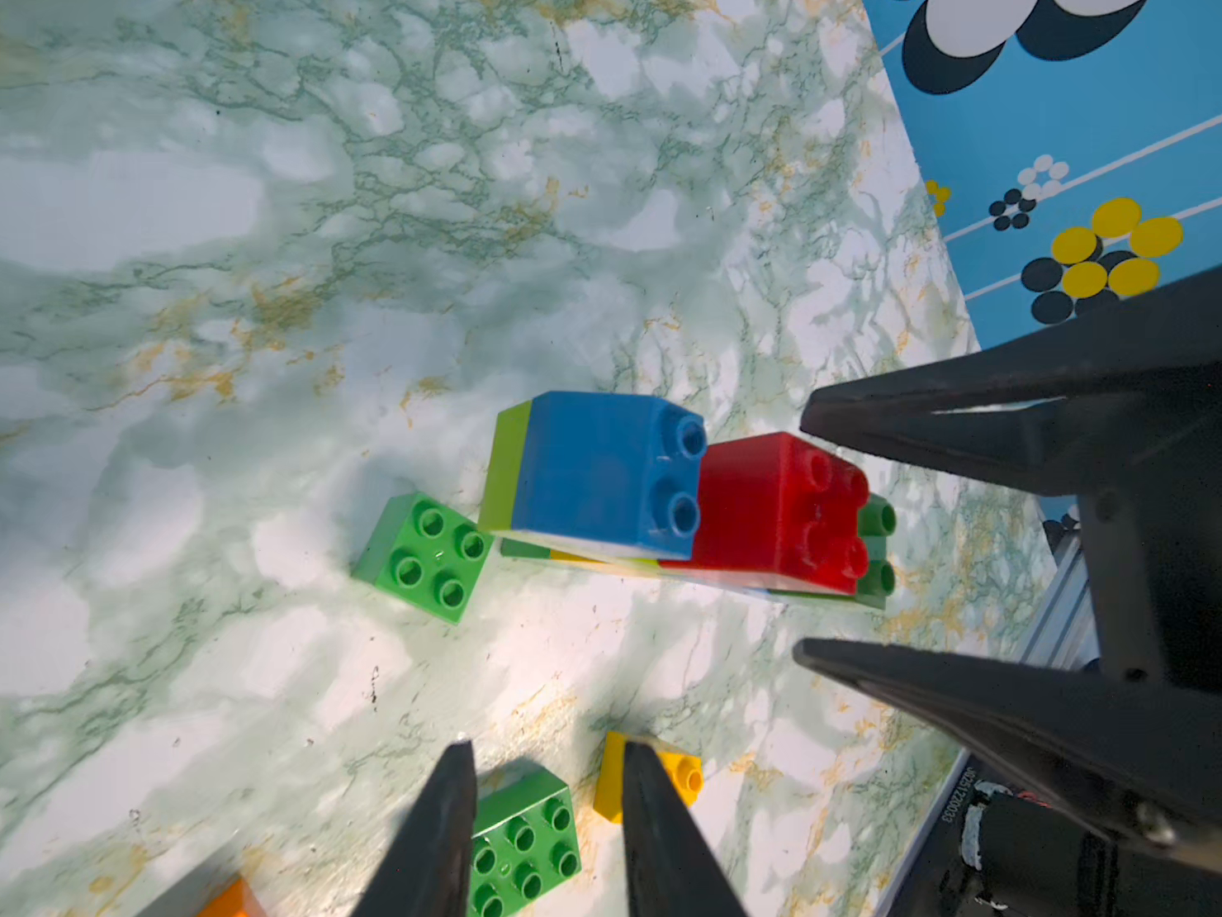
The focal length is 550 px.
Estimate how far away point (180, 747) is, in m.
0.175
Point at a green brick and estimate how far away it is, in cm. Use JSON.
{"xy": [425, 554], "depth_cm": 18.2}
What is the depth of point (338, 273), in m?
0.216
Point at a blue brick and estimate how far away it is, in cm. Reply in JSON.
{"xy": [613, 451], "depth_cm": 12.0}
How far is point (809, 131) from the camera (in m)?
0.386
